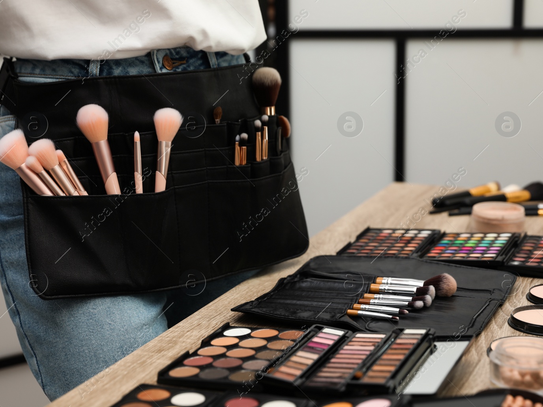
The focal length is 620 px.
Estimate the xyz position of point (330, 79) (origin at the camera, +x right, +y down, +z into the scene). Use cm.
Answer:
(23, -49, 243)

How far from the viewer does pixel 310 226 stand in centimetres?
259

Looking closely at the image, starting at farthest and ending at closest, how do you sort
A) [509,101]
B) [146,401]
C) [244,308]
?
1. [509,101]
2. [244,308]
3. [146,401]

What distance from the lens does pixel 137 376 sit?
0.62 meters

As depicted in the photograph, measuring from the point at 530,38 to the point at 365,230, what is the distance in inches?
52.1

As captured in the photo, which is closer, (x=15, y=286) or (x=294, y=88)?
(x=15, y=286)

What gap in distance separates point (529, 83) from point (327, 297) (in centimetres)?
162

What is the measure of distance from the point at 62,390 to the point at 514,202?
0.95 m

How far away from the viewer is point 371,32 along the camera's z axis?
2307mm

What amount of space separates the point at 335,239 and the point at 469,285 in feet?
1.05

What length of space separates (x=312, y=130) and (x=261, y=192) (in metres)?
1.65

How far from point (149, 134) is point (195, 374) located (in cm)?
34

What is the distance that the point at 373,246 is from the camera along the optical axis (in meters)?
1.02

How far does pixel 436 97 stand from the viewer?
226cm

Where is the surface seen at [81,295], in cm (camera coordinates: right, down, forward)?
(-23, 11, 76)

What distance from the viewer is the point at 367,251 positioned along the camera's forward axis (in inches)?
39.3

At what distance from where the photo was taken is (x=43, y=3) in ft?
2.46

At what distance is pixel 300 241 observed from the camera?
0.98 metres

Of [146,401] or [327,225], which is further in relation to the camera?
[327,225]

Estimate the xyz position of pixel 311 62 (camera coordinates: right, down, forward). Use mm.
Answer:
(158, -556, 2449)

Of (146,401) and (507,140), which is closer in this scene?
(146,401)

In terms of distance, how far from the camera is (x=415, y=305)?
2.42 ft

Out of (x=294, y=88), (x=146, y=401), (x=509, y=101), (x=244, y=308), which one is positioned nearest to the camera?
(x=146, y=401)
